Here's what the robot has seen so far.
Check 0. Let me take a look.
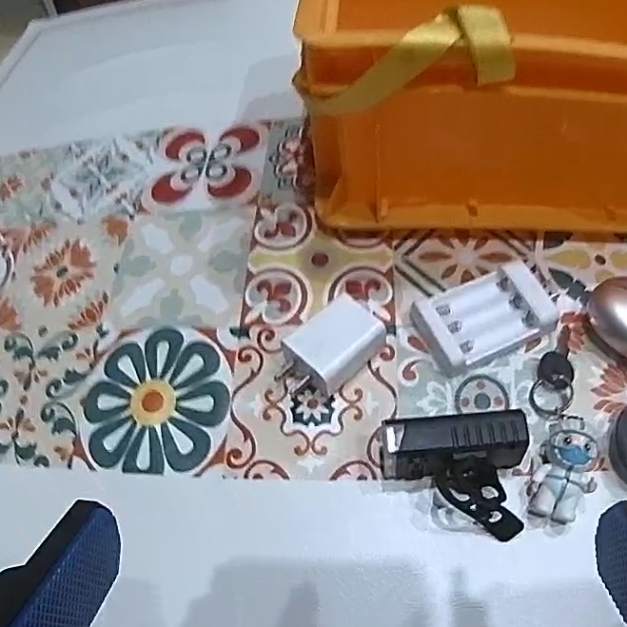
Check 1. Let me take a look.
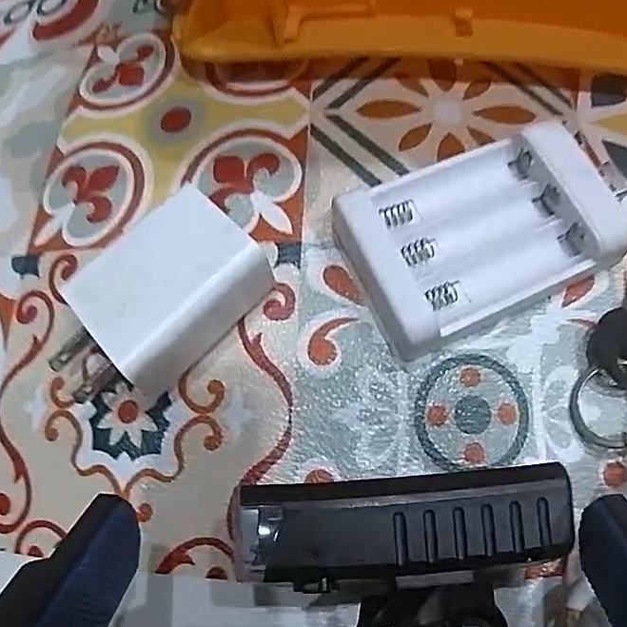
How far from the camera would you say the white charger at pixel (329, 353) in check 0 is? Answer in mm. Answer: Close to 307 mm.
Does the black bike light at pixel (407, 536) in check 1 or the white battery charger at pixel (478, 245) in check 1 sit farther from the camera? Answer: The white battery charger is the more distant one.
